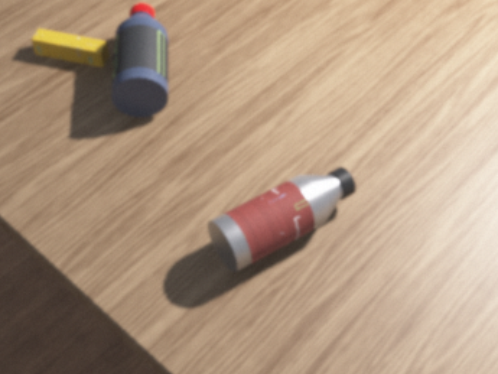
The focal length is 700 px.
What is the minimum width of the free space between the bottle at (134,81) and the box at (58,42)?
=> 1 centimeter.
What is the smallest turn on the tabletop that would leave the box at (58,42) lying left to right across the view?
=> 14°.
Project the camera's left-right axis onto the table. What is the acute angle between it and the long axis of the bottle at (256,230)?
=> 33°.
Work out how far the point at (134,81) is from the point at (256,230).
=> 22 centimeters.
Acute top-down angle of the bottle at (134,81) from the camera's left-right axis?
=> 86°.
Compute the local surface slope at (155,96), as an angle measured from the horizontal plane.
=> 90°.
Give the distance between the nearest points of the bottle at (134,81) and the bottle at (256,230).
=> 16 centimeters.
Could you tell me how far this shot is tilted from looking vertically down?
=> 37°.
